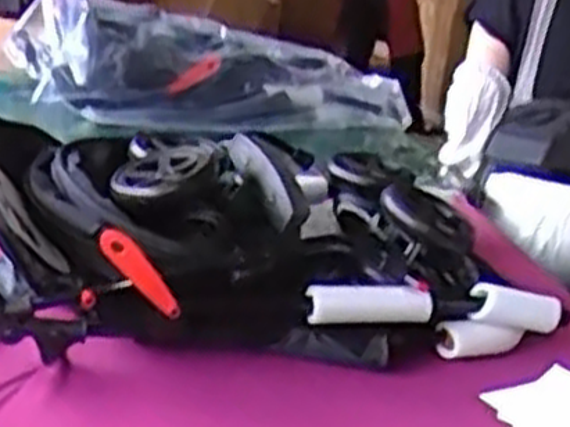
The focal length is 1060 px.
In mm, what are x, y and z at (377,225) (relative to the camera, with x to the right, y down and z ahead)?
(95, 12, 1094)

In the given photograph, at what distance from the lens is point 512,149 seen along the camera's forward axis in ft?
3.790

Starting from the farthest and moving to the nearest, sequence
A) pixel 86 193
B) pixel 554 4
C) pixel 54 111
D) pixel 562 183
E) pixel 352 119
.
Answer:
pixel 54 111, pixel 352 119, pixel 562 183, pixel 86 193, pixel 554 4

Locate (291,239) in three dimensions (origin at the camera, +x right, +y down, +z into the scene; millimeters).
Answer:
(7, 25, 1041)

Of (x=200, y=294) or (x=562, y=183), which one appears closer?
(x=200, y=294)

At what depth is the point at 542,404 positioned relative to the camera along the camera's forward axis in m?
1.041

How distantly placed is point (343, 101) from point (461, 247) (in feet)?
1.196

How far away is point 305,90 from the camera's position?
134.8cm

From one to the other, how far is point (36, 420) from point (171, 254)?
0.206 m

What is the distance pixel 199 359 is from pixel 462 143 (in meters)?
0.392

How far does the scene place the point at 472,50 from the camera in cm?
106.4

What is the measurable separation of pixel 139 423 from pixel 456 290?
0.343m

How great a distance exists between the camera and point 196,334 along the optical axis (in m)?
1.067

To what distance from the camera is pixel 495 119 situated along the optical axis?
3.711 feet

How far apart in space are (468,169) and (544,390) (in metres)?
0.295

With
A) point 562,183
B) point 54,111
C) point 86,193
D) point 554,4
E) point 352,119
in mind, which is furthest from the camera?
point 54,111

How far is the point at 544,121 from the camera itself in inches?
42.11

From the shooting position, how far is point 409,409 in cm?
105.7

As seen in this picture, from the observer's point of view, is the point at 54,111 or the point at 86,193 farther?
the point at 54,111

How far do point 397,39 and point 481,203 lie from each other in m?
0.595

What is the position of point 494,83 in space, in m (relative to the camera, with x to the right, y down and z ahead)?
(0.209, -0.129, 1.073)

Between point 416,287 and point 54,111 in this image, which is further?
point 54,111

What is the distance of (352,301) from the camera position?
42.10 inches
